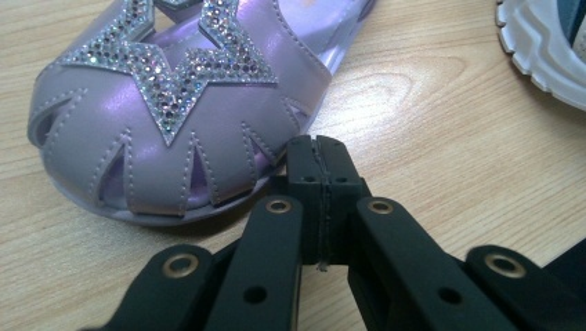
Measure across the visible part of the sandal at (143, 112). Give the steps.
True size ≈ 7.8 cm
Edges: (31, 112), (315, 112)
Size in the image = 315 − 31 = 284 px
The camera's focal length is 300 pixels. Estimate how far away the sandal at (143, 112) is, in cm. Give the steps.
Distance from the camera = focal length × true size / size in the image = 300 × 7.8 / 284 = 8.2 cm
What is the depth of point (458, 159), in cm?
13.5
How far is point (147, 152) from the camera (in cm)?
7.8
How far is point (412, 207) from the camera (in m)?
0.123
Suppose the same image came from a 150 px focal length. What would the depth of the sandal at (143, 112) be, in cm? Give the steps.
Distance from the camera = focal length × true size / size in the image = 150 × 7.8 / 284 = 4.1 cm
